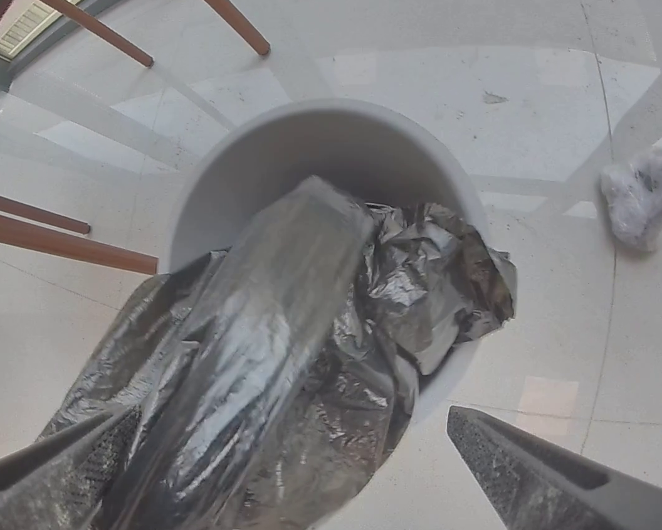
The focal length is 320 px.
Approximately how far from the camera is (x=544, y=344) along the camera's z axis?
34.2cm

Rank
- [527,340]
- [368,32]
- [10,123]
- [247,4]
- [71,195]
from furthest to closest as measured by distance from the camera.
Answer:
1. [10,123]
2. [71,195]
3. [247,4]
4. [368,32]
5. [527,340]

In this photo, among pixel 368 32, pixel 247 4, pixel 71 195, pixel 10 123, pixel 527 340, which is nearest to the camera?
pixel 527 340

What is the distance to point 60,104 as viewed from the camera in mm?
736

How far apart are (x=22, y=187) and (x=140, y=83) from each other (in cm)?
61.2

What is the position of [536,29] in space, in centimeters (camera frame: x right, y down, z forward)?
(29.9, -32.3, 35.4)

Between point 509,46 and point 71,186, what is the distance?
37.49 inches

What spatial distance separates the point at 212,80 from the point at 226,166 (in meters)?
0.428

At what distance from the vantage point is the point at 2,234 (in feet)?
0.695

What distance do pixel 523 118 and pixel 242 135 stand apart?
35.2 cm

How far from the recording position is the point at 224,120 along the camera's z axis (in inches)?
20.25

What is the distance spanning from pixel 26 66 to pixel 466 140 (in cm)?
180.8

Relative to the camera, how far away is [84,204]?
622mm

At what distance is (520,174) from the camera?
36.4 centimetres

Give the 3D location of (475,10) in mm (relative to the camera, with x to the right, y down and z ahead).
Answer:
(223, -369, 384)

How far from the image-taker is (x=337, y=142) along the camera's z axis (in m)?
0.233

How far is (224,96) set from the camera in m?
0.521

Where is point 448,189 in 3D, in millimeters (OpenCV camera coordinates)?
(69, -44, 183)

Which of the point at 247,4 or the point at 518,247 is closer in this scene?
the point at 518,247

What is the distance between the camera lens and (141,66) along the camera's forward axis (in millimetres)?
615

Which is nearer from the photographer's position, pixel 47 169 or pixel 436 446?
pixel 436 446

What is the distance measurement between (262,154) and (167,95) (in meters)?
0.509

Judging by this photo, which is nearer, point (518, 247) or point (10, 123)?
point (518, 247)
